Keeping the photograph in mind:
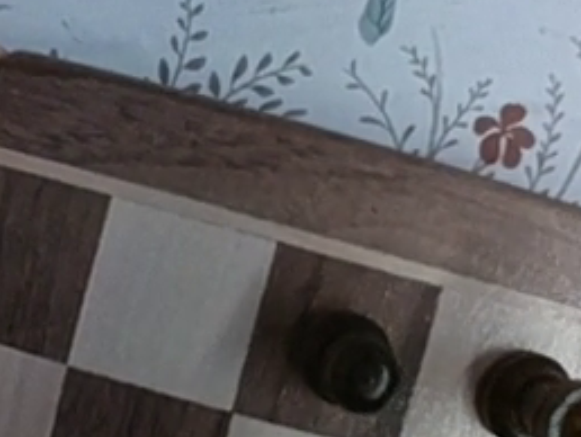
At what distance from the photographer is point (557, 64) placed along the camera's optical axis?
0.16 metres

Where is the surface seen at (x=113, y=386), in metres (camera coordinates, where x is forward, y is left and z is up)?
(0.129, 0.031, -0.029)

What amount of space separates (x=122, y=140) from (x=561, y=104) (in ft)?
0.31

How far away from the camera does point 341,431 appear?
13.0 centimetres

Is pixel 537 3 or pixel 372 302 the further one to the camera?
pixel 537 3

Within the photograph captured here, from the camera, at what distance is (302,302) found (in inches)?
5.17

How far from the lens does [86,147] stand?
0.13 meters

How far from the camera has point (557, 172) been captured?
16.1cm

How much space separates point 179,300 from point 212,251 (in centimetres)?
1.0

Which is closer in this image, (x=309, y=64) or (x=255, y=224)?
(x=255, y=224)

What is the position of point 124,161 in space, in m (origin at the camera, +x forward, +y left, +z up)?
(0.131, 0.029, 0.010)

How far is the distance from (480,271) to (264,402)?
0.146 feet

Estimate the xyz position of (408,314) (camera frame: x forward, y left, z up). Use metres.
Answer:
(0.132, -0.021, -0.017)

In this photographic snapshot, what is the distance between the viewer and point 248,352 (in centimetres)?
13.0

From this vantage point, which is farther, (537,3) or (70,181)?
(537,3)

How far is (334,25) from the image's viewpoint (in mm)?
161

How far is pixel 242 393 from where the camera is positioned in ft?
0.43

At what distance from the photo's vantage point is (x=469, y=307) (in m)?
0.13

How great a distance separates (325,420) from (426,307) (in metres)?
0.03

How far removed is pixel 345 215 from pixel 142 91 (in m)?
0.04
